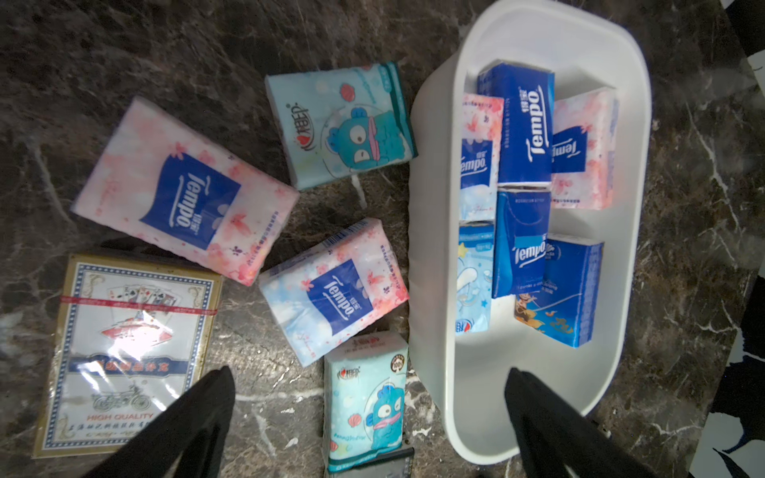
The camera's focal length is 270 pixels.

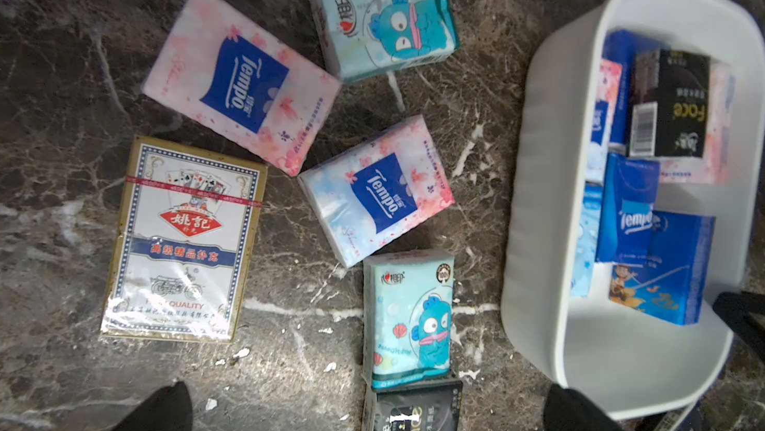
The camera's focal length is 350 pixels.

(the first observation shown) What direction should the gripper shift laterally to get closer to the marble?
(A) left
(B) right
A
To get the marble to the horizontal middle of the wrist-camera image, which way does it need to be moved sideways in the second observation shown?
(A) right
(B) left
A
